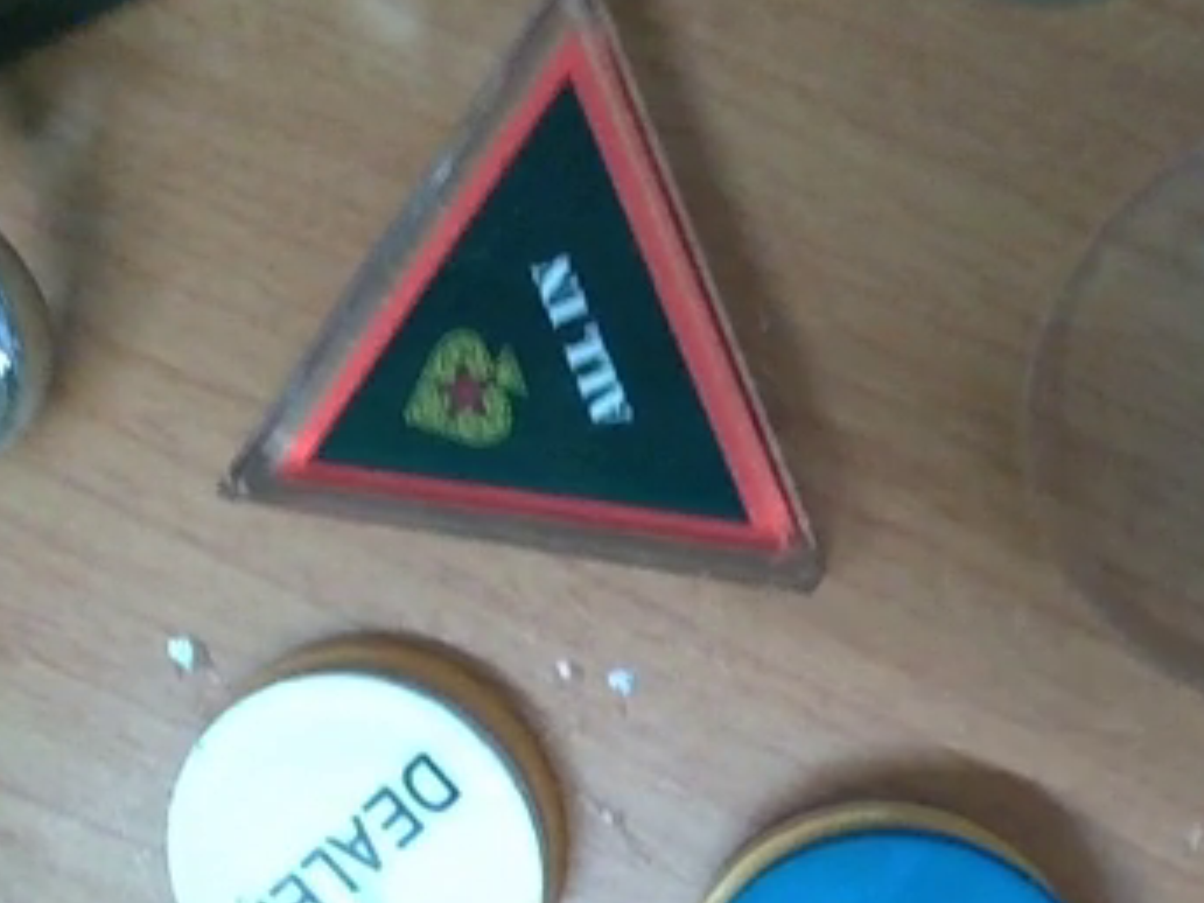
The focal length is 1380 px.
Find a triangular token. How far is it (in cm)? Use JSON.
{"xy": [530, 372], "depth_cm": 15.4}
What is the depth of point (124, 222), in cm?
16.1
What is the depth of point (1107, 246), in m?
0.145
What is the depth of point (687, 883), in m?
0.166
